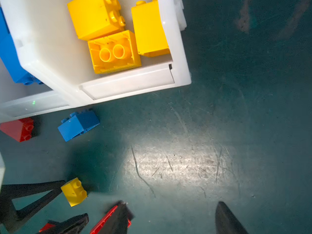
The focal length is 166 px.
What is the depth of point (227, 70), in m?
0.175
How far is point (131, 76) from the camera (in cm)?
15.4
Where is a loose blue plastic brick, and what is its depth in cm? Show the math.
Location: (79, 125)
Opposite edges: (72, 113), (83, 133)
Span in the image = √((83 − 72)² + (133 − 113)²) = 23 px
True span ≈ 2.5 cm
Depth = focal length × true span ÷ span in the image = 166 × 2.5 ÷ 23 = 18.0 cm
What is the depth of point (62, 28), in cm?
15.4
